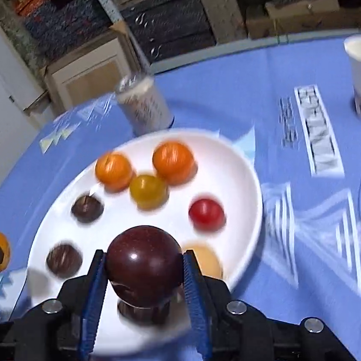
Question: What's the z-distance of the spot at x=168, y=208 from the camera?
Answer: 10.9 inches

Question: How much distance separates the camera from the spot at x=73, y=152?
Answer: 18.9 inches

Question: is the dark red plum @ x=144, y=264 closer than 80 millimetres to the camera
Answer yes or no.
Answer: no

